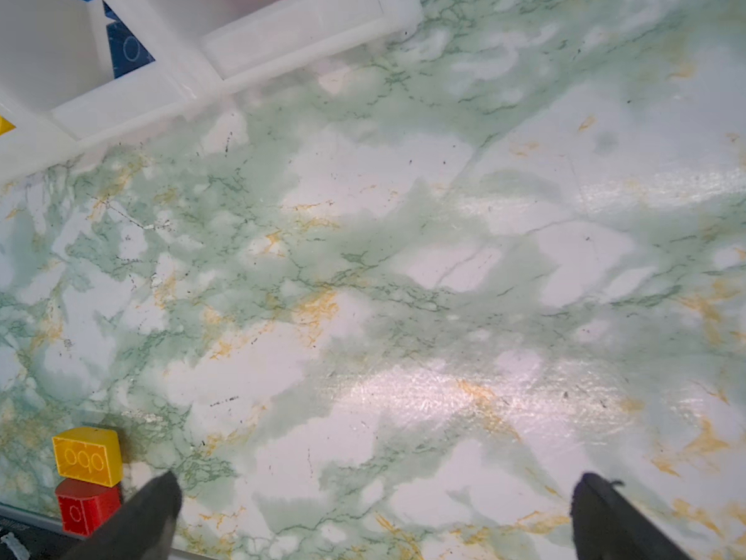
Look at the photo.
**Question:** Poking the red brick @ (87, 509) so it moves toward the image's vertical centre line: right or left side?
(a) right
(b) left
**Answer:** b

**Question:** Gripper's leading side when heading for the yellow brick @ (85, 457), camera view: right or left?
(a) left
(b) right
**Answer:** a

